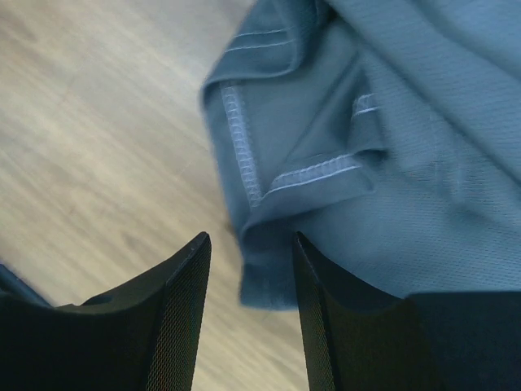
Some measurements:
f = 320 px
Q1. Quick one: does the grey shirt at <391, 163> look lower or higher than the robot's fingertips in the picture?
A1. In the picture, the grey shirt at <391, 163> appears higher than the robot's fingertips.

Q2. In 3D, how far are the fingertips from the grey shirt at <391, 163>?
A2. Distance is 7.0 cm.

